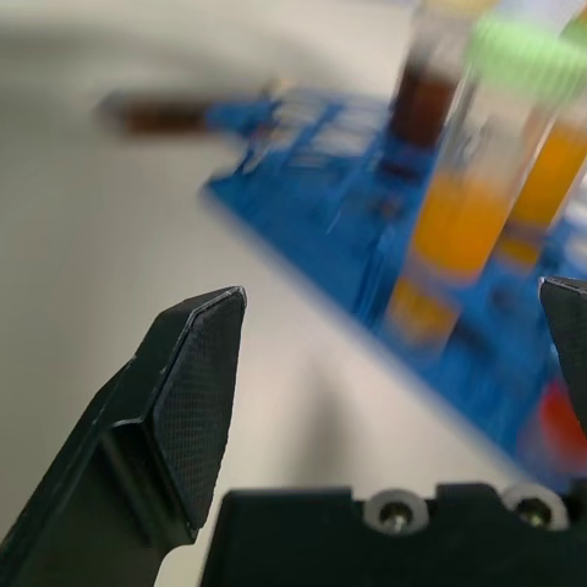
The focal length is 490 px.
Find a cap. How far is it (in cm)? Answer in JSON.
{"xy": [519, 55], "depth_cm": 12.5}
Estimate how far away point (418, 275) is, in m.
0.176
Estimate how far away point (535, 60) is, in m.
0.123
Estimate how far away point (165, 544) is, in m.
0.069
